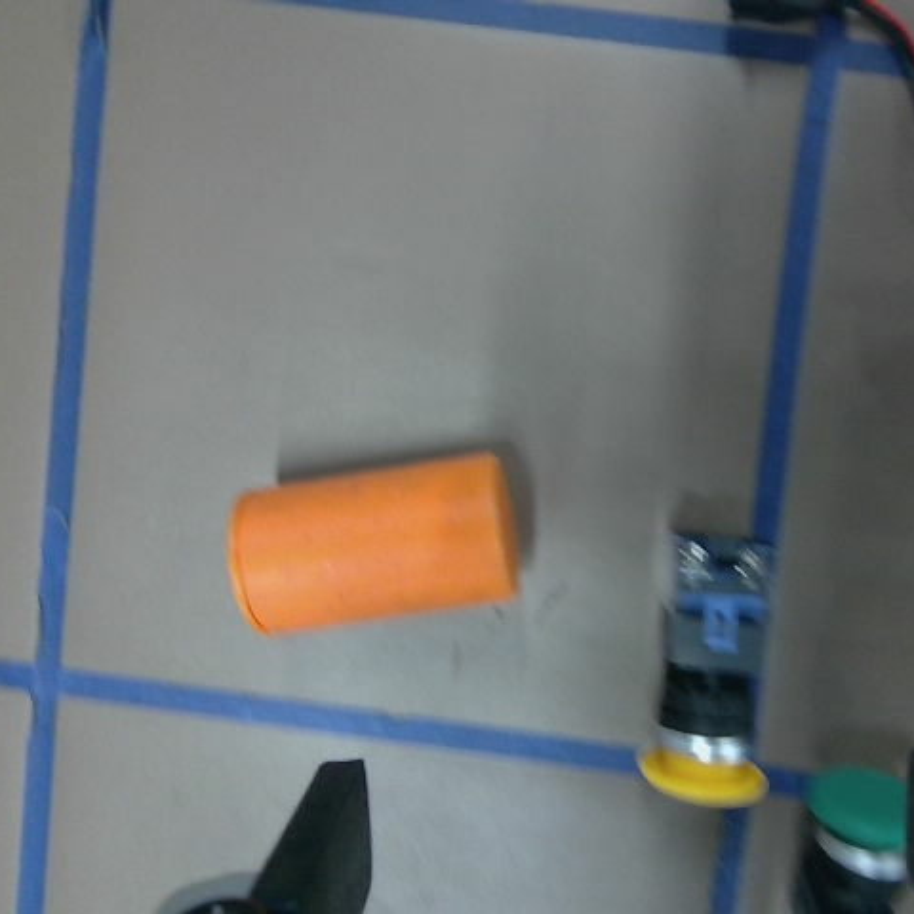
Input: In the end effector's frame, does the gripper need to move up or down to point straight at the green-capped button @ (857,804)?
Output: You'd move down.
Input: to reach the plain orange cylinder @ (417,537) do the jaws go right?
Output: no
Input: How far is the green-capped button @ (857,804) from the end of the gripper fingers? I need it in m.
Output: Approximately 0.146 meters.
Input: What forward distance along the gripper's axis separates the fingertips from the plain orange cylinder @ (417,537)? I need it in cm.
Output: 10.0 centimeters ahead.
